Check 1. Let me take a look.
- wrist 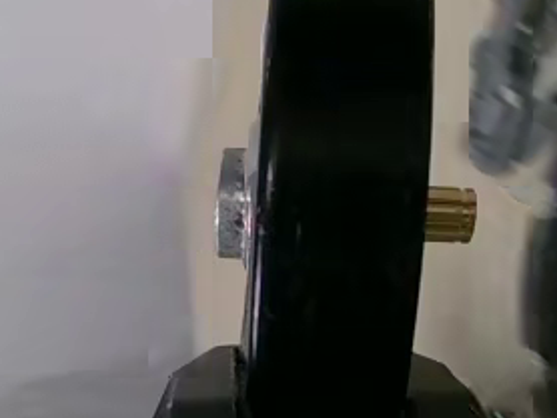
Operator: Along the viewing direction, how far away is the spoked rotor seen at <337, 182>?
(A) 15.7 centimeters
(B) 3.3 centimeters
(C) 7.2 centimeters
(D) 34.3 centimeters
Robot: (C) 7.2 centimeters
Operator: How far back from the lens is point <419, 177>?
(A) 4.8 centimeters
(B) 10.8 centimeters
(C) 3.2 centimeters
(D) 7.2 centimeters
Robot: (D) 7.2 centimeters
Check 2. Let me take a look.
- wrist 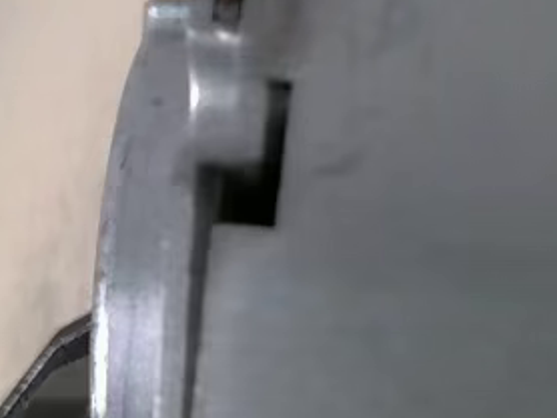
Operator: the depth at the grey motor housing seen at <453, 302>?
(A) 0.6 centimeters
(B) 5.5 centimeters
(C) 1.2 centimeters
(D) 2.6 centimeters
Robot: (B) 5.5 centimeters
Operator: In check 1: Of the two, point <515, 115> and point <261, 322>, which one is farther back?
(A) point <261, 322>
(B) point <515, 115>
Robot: (B) point <515, 115>
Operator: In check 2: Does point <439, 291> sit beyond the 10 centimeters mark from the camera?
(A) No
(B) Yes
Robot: (A) No
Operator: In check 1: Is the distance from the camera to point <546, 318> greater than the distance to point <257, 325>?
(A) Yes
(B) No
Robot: (A) Yes
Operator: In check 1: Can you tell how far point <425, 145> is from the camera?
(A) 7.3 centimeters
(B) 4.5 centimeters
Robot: (A) 7.3 centimeters
